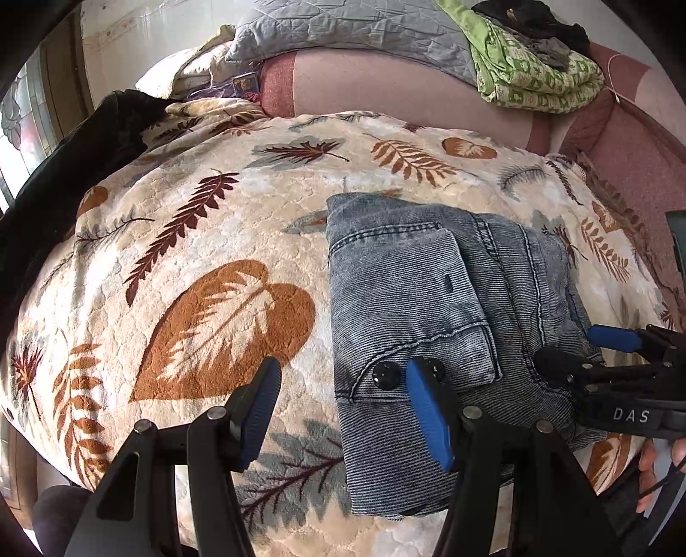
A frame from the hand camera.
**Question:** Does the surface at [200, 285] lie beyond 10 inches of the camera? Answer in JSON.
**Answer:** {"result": false}

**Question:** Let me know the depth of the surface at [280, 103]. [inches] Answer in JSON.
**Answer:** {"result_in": 19.4}

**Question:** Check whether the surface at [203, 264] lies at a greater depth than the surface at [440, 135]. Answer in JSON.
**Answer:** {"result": false}

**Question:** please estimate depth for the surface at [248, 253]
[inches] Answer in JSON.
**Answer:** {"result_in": 8.8}

